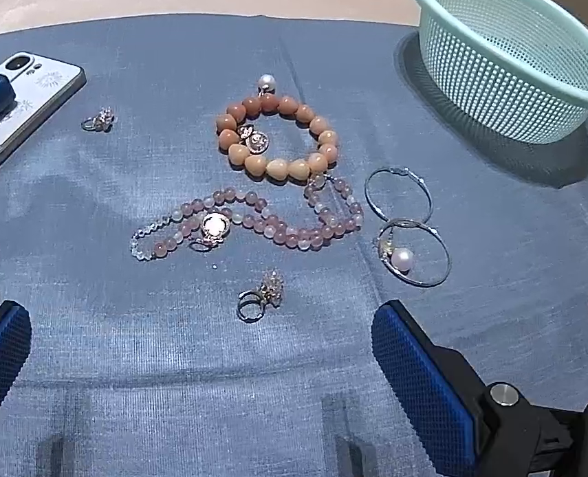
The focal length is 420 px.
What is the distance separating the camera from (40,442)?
131 millimetres

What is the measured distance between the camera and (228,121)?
239 millimetres

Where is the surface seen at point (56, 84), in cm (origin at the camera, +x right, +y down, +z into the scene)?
(-15.7, -10.2, 23.9)

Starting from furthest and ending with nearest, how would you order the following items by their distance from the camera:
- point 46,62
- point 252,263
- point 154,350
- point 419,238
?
point 46,62, point 419,238, point 252,263, point 154,350

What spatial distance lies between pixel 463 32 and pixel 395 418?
229mm

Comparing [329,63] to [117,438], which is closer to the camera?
[117,438]

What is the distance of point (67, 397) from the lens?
0.474 feet

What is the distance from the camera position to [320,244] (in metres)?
0.212

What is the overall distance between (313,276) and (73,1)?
0.349 metres

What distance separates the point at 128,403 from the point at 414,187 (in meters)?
0.193

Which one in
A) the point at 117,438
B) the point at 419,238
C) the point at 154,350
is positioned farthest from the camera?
the point at 419,238

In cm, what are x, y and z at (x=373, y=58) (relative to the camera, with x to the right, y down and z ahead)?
(7.3, -14.7, 33.2)

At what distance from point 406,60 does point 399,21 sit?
0.086m

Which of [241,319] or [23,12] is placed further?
[23,12]

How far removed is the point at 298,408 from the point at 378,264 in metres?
0.082

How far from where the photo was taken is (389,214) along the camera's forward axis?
0.233m

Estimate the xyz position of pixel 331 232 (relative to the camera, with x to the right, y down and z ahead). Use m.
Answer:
(0.019, -0.003, 0.216)

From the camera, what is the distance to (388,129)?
0.277 metres

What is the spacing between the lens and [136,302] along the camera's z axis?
176 mm

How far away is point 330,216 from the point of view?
22.4 centimetres

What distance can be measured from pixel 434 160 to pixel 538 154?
0.117 m

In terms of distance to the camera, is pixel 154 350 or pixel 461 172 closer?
pixel 154 350

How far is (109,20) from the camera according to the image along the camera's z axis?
0.305m
